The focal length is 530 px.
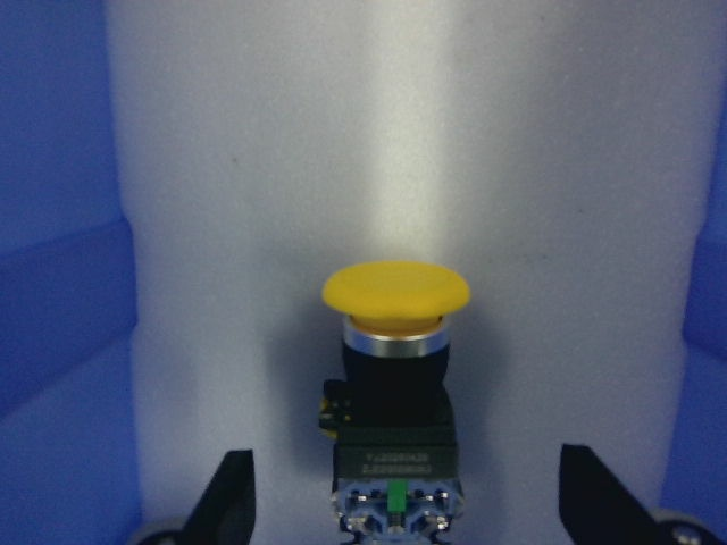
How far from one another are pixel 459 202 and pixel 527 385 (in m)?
0.064

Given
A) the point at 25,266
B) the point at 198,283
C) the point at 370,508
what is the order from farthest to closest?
the point at 198,283 > the point at 370,508 > the point at 25,266

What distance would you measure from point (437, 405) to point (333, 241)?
58mm

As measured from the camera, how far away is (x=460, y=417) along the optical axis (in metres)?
0.176

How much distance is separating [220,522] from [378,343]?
2.13 inches

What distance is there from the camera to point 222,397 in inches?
6.87

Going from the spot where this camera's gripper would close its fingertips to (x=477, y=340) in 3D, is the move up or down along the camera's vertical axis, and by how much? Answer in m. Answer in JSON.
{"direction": "up", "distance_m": 0.036}

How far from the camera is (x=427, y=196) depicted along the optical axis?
16.1 centimetres

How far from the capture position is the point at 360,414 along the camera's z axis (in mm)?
145

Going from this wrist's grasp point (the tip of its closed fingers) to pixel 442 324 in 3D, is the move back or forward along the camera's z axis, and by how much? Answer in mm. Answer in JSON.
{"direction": "back", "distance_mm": 19}

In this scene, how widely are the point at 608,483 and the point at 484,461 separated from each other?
0.198 ft

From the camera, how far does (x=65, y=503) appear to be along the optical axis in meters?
0.137

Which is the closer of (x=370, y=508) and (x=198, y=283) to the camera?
(x=370, y=508)

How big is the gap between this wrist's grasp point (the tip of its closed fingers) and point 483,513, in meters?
0.046

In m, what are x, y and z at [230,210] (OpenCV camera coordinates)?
(-0.042, -0.019, 0.162)

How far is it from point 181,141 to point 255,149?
0.072 ft

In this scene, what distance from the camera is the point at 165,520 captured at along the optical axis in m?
0.183

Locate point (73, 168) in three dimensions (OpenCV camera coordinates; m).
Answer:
(-0.075, -0.027, 0.136)

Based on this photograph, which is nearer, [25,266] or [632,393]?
[25,266]

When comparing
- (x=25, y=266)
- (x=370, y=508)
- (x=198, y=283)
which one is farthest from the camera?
(x=198, y=283)

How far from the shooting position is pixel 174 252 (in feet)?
0.539

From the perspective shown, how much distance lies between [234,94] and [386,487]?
0.392 ft

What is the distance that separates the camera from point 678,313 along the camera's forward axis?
0.549 feet

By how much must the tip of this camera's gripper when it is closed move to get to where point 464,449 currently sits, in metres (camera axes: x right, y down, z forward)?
(0.021, 0.002, 0.018)

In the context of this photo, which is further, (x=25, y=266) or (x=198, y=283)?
(x=198, y=283)

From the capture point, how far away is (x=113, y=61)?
151mm

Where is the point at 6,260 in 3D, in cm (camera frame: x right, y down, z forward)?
(-7.7, -0.3, 11.2)
